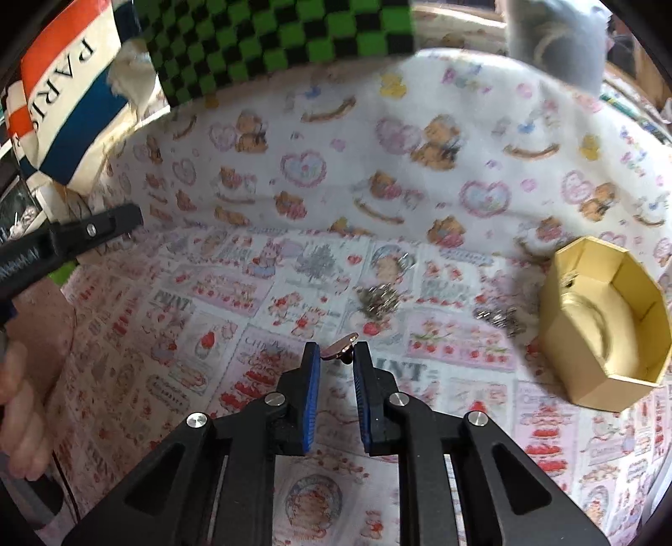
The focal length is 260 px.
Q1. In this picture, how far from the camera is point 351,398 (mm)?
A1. 132 mm

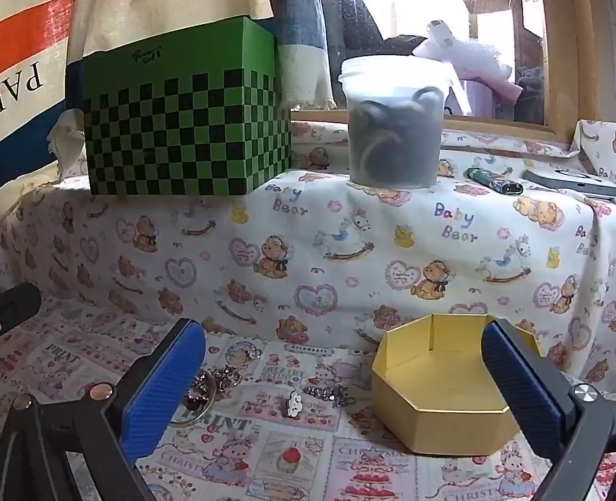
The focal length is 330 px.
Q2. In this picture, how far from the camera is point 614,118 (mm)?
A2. 249 mm

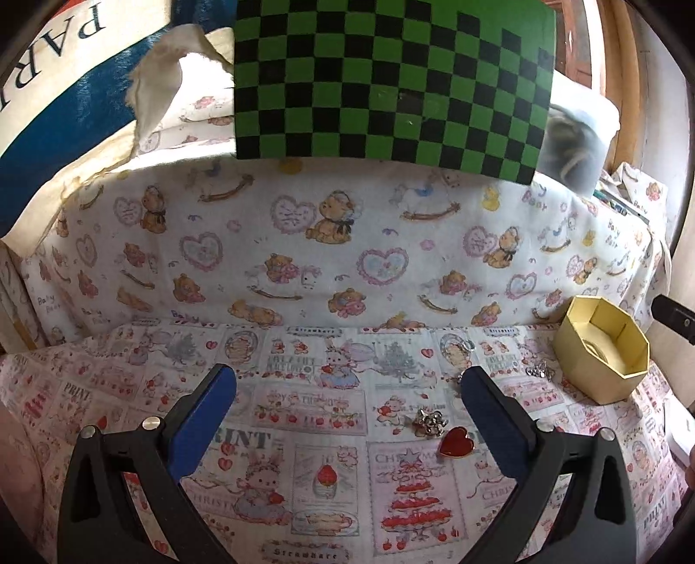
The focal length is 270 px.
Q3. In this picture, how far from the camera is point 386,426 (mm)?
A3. 154 mm

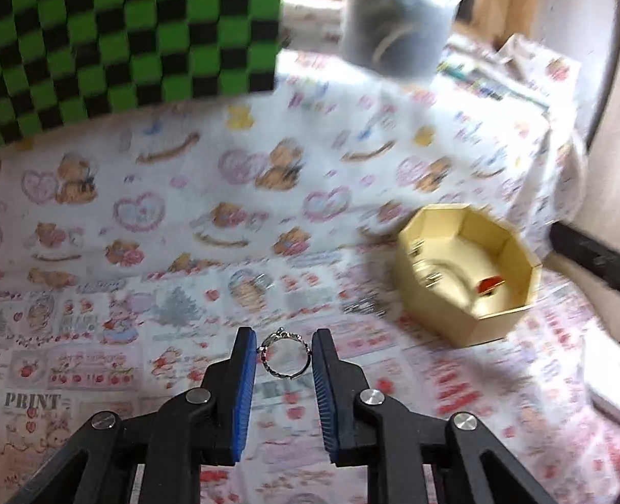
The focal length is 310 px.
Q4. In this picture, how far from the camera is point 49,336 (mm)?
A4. 176 mm

